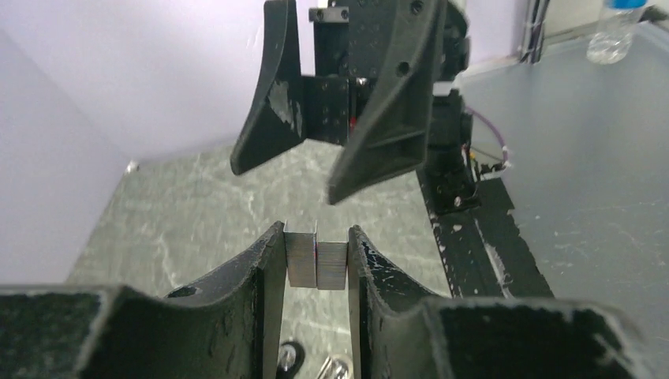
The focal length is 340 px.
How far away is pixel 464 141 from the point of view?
0.494m

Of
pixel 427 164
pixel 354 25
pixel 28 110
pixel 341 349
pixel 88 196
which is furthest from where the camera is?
pixel 88 196

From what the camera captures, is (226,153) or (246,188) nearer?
(246,188)

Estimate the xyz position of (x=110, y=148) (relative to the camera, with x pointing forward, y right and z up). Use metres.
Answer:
(0.849, -0.562, 0.110)

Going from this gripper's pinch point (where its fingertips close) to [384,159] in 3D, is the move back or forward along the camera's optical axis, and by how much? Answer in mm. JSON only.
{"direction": "forward", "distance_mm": 60}

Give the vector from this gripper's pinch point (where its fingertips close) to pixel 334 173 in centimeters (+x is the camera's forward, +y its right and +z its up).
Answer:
(2.9, 0.7, 2.7)

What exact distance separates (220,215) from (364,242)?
0.593m

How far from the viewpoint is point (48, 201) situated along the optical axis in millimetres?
669

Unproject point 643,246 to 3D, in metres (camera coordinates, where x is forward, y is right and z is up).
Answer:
(0.417, 0.384, -0.068)

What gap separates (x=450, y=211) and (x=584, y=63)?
1.469ft

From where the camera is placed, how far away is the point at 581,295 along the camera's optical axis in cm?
39.9

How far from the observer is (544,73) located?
26.63 inches

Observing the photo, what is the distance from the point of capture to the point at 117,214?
76.1cm

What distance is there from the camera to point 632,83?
59.8cm

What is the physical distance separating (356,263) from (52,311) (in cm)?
7.8

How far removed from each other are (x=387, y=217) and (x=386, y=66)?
1.265 ft

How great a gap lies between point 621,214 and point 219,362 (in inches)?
22.14

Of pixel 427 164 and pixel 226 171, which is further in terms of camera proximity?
pixel 226 171

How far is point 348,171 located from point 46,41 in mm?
818

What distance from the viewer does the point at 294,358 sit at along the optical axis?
437mm

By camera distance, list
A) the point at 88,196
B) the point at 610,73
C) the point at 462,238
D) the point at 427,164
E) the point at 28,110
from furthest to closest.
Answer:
the point at 88,196, the point at 28,110, the point at 610,73, the point at 427,164, the point at 462,238

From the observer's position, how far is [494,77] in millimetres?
710

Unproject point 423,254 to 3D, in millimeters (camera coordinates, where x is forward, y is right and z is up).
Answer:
(493, 130, -91)

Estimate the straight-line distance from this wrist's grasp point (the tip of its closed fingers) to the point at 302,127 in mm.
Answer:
132

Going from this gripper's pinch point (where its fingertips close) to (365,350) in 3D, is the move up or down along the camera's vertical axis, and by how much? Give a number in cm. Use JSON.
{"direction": "down", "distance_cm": 2.0}

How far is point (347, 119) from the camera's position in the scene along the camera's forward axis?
0.245 meters

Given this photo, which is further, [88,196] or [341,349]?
[88,196]
